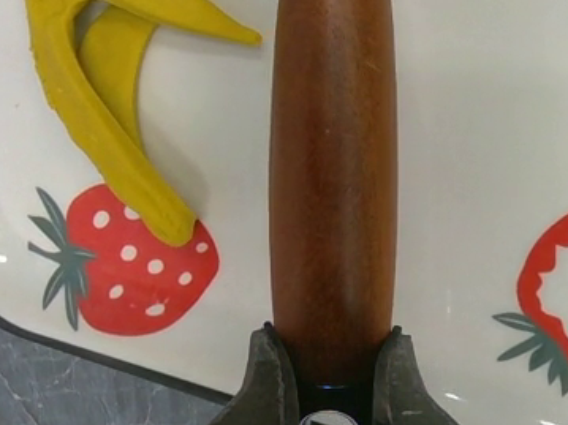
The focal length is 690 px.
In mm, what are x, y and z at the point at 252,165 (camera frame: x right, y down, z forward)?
(-8, -12, 184)

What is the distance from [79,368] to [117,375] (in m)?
0.015

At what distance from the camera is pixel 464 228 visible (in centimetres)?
16.5

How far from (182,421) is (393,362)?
12.6 cm

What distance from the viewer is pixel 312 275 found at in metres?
0.125

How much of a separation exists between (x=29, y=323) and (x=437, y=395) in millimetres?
124

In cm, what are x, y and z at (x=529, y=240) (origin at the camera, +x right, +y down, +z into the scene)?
(5.9, 0.7, 16.0)

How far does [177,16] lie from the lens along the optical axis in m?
0.171

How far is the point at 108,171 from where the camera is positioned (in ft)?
0.614

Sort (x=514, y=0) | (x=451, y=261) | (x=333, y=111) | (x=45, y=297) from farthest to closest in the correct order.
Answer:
(x=45, y=297) > (x=451, y=261) > (x=514, y=0) > (x=333, y=111)

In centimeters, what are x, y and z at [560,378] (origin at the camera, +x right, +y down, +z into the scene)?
(7.0, 4.2, 16.5)

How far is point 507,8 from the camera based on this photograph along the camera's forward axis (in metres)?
0.149

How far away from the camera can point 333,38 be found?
11.6cm

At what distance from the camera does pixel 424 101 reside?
0.161 metres

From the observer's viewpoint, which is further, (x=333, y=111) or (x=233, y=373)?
(x=233, y=373)

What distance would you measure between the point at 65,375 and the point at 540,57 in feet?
0.601

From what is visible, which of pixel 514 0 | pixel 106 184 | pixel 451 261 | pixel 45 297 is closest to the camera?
pixel 514 0

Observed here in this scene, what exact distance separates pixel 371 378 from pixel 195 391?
4.39 inches

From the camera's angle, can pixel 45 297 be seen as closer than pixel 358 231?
No

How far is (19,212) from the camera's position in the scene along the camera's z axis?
22.1 centimetres

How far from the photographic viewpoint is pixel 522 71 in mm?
151

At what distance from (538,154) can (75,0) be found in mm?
119

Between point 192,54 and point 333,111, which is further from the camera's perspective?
point 192,54
